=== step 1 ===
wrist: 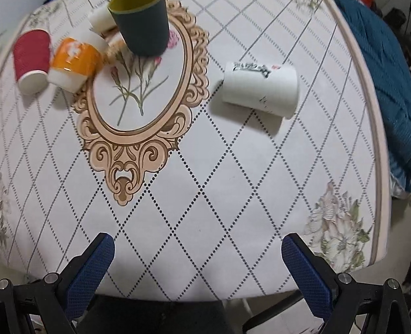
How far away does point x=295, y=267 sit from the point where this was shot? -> 89 mm
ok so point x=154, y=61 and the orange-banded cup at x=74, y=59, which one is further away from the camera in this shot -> Point x=154, y=61
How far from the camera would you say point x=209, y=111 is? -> 264 mm
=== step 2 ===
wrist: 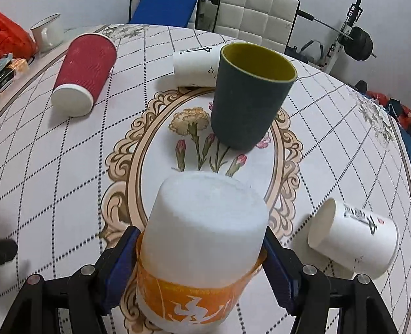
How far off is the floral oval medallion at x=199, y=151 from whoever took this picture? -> 228 mm
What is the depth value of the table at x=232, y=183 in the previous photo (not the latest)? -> 254 mm
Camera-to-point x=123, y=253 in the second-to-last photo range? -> 237 mm
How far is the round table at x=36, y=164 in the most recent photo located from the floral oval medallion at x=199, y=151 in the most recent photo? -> 214 mm
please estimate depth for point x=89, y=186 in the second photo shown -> 190 mm
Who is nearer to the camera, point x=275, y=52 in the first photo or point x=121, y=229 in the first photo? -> Point x=121, y=229 in the first photo
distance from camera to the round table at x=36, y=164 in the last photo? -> 193 mm
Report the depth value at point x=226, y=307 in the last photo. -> 95 mm
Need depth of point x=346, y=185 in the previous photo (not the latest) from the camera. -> 260 mm
